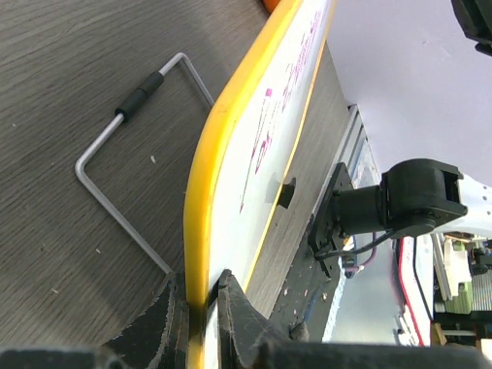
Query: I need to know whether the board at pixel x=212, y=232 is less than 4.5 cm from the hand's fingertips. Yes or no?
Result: no
